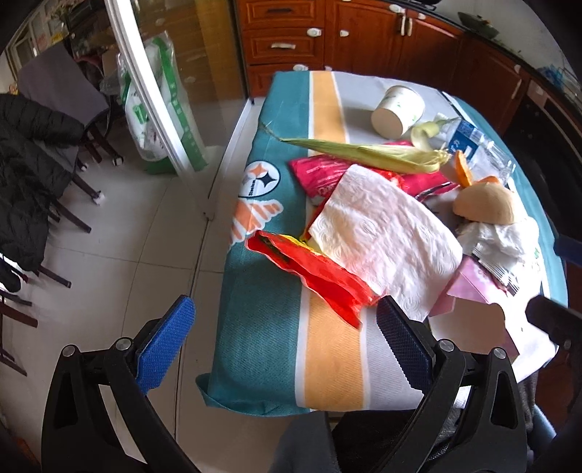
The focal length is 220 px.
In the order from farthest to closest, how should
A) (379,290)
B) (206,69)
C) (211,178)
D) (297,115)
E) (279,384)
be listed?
(211,178)
(206,69)
(297,115)
(379,290)
(279,384)

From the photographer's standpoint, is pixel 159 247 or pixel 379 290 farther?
pixel 159 247

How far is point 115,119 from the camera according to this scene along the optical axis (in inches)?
44.38

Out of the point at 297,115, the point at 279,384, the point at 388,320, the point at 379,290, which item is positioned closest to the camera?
the point at 388,320

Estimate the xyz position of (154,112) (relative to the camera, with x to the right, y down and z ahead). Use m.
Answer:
(-0.297, -0.282, 0.390)

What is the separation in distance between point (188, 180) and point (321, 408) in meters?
0.66

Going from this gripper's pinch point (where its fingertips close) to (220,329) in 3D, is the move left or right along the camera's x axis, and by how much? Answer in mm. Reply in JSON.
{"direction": "left", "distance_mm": 58}

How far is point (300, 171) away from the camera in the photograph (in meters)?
0.26

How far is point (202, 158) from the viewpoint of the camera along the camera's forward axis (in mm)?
914

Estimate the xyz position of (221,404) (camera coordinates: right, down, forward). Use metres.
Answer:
(-0.057, 0.151, 0.154)

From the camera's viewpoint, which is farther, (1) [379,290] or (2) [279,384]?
(1) [379,290]

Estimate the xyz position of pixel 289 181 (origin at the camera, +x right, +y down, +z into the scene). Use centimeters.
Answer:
(0.5, -6.5, 26.0)

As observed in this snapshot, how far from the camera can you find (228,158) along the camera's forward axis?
99.0 cm

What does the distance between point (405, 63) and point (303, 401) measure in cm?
139.0

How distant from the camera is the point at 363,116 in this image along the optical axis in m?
0.32

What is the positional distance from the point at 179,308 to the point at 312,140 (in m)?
0.23

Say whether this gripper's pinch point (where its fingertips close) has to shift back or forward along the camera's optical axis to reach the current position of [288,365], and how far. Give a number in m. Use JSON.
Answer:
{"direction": "forward", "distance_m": 0.033}

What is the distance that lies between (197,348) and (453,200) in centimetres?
75.8

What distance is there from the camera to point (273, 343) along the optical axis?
0.17m

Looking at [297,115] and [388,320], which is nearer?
[388,320]

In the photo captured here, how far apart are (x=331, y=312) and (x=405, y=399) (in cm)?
11.3

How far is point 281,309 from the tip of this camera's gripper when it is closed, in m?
0.07

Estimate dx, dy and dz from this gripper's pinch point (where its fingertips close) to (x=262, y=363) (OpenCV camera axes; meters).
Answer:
(-0.019, 0.071, 0.034)

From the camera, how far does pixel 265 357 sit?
167mm

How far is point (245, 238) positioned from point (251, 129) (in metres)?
1.04

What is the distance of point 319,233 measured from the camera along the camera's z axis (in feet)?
0.70

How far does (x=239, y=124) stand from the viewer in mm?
1068
